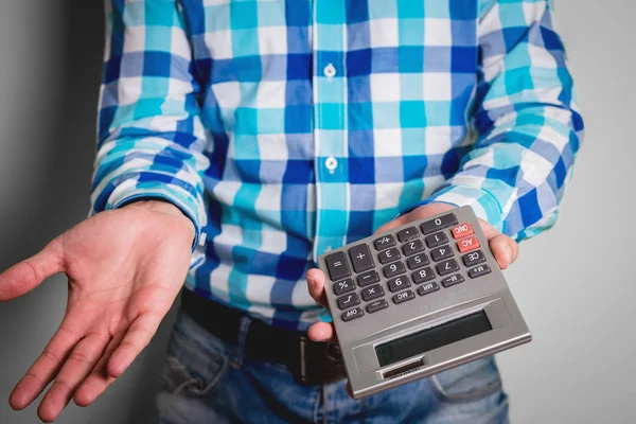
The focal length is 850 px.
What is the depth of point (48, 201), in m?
0.969
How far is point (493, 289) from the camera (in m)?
0.716
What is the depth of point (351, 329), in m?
0.722
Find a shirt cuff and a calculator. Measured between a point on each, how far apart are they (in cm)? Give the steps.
Shirt cuff: at (172, 198), depth ≈ 78.4 cm
Calculator: at (418, 301), depth ≈ 72.6 cm
Gap in the image plane ≈ 23.8 cm
Depth gap = 78.4 − 72.6 = 5.8 cm
Distance = √(gap in the image plane² + depth gap²) = √(23.8² + 5.8²) = 24.5 cm
